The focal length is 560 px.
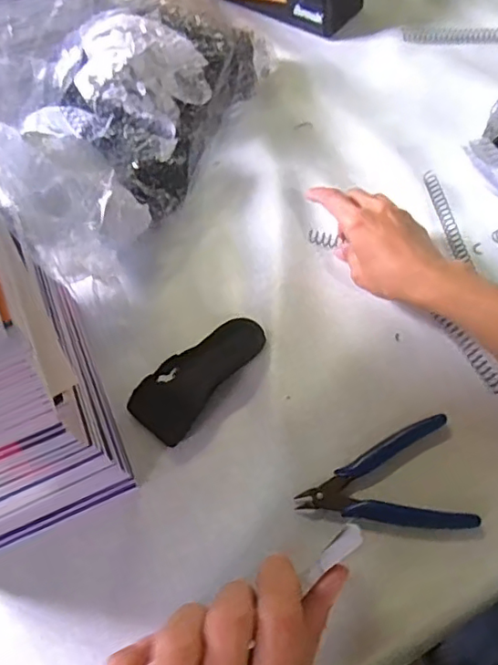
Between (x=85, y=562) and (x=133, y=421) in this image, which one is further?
(x=133, y=421)

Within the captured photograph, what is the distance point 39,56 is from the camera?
0.525 m

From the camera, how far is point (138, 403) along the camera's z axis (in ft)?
1.472

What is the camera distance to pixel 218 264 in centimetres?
52.8

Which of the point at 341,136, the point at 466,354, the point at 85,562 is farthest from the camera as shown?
the point at 341,136

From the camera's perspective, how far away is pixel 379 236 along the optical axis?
1.398 feet

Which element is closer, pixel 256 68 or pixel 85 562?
pixel 85 562

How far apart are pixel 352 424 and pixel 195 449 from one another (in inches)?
4.82

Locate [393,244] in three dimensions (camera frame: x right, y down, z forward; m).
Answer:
(0.110, -0.065, 0.420)

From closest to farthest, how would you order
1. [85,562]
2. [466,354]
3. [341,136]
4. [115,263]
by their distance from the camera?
[85,562]
[466,354]
[115,263]
[341,136]

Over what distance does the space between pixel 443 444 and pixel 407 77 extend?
1.426 ft

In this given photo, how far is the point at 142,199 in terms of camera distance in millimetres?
524

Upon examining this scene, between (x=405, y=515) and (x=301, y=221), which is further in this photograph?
(x=301, y=221)

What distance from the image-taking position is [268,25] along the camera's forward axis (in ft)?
2.278

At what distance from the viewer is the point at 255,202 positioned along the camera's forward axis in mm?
552

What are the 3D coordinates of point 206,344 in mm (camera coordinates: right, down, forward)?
(-34, 12, 462)

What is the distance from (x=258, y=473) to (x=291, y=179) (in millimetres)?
301

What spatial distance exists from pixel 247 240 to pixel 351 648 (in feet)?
1.166

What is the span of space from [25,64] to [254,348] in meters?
0.313

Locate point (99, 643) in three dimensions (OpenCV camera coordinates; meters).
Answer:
(-0.099, 0.207, 0.358)

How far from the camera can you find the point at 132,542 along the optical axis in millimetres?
391

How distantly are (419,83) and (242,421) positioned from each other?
44.0cm

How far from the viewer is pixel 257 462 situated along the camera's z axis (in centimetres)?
40.9
